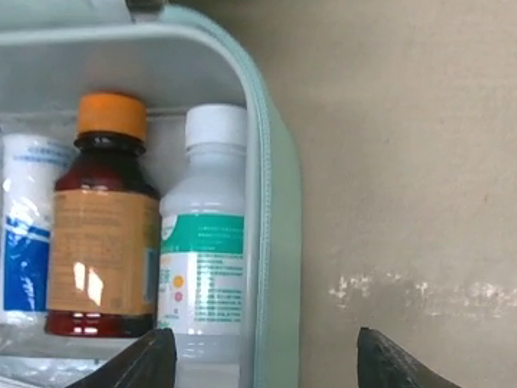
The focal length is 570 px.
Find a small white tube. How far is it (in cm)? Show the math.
Pixel: (35, 161)
Opposite edges: (31, 323), (40, 136)
Apparent span = √((40 − 31)² + (323 − 136)²) = 187 px
True span ≈ 8.0 cm
Distance from the camera = focal length × true span ÷ apparent span = 570 × 8.0 ÷ 187 = 24.4 cm
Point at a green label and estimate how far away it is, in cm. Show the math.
Pixel: (207, 233)
Opposite edges: (202, 251), (203, 214)
Apparent span = √((203 − 202)² + (251 − 214)²) = 37 px
True span ≈ 1.4 cm
Distance from the camera = focal length × true span ÷ apparent span = 570 × 1.4 ÷ 37 = 21.6 cm
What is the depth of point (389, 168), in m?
0.25
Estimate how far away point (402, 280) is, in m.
0.24
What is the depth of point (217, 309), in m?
0.20
